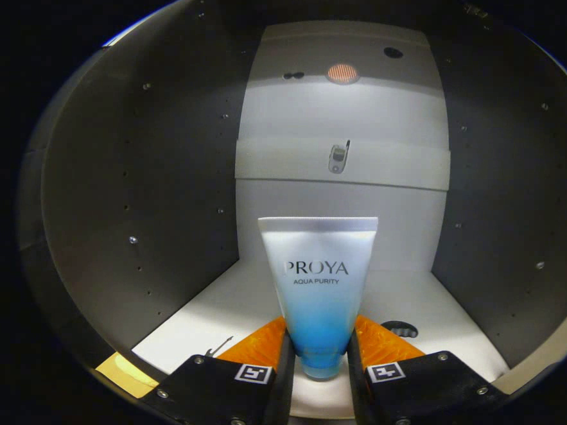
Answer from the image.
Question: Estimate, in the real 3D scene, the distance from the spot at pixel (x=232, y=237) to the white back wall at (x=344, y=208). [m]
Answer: 0.186 m.

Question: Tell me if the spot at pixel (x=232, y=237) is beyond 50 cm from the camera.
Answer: No.

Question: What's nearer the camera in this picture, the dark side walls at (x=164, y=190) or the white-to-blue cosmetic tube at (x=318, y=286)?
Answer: The white-to-blue cosmetic tube.

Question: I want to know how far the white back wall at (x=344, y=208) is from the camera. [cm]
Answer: 29.5 cm.

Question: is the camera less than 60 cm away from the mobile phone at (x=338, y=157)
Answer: Yes.

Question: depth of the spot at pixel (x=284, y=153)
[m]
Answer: 0.306 m.

